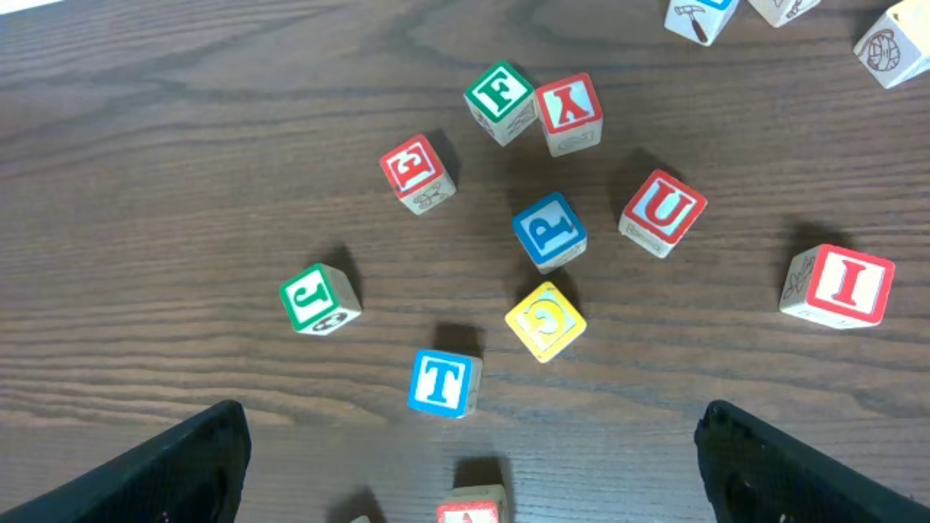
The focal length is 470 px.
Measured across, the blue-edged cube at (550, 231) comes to 3.0 cm.
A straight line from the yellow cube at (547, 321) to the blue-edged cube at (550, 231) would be 4.6 cm long.
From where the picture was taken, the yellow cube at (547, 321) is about 23.3 cm away.
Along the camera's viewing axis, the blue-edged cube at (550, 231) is 24.2 cm out.
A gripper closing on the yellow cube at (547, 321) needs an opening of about 2.9 cm.
